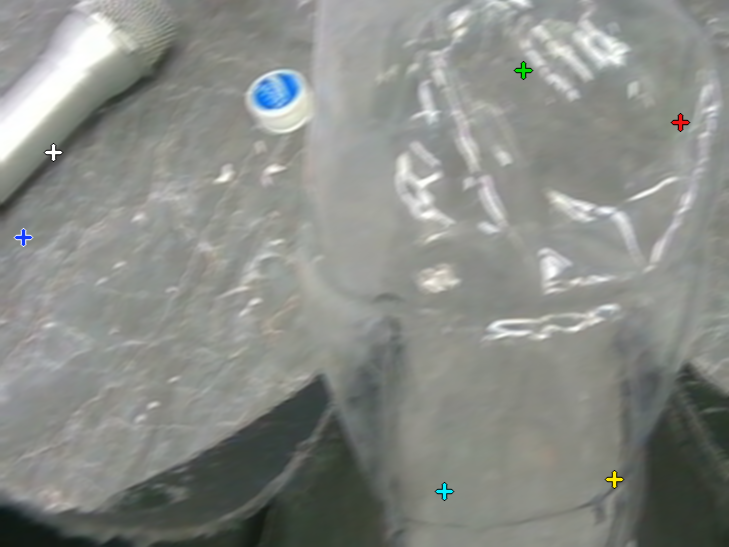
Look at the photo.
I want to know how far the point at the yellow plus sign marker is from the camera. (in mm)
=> 92 millimeters, roughly.
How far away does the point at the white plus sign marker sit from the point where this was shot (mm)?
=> Estimated at 453 millimeters.
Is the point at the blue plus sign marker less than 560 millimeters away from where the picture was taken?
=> yep
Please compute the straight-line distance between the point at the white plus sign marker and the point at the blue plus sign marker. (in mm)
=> I get 46 millimeters.
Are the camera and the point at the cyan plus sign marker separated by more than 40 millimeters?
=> yep
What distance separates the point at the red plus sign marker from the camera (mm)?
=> Its depth is about 84 millimeters.
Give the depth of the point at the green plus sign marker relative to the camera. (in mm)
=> Somewhere near 80 millimeters.
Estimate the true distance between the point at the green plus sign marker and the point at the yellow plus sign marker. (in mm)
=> Roughly 47 millimeters in a straight line.
